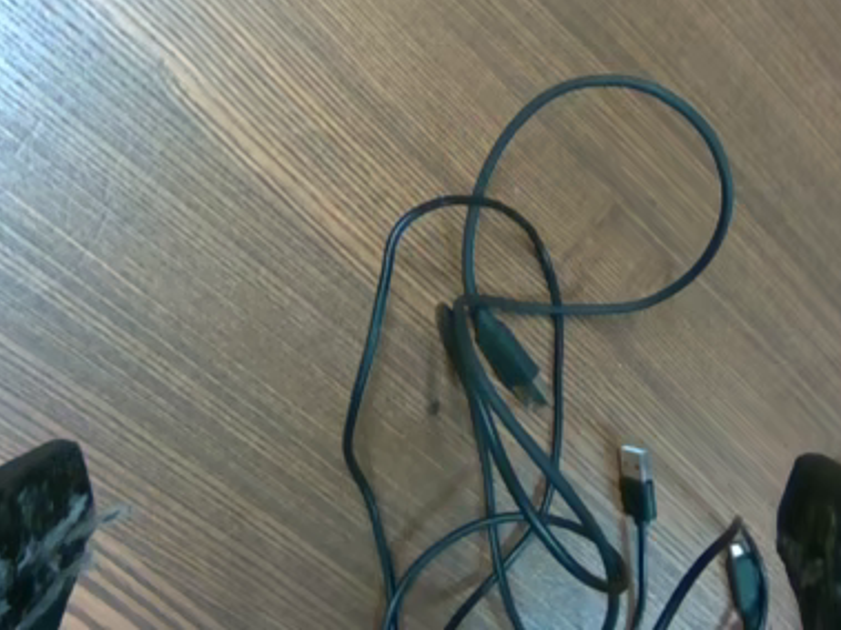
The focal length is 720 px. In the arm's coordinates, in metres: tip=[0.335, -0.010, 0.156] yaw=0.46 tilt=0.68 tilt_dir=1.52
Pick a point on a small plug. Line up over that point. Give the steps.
Small plug: at (637, 486)
Spot straight below the gripper: (258, 384)
Error right in the picture: about 0.158 m
Error up in the picture: about -0.045 m
Picture right, in the arm's axes = (cos(yaw), sin(yaw)) = (cos(0.46), sin(0.46)) = (0.896, 0.444)
Picture up, in the arm's axes = (-sin(yaw), cos(yaw)) = (-0.444, 0.896)
Move = error right * picture right + error up * picture up = 0.158 * (0.896, 0.444) + (-0.045) * (-0.444, 0.896) = (0.162, 0.030) m
Target = tip + move = (0.335, -0.010) + (0.162, 0.030) = (0.497, 0.020) m
Distance to move = sqrt(0.162^2 + 0.030^2) = 0.165 m
Already lined up (within 0.02 m)? 0.165 >= 0.02, so no
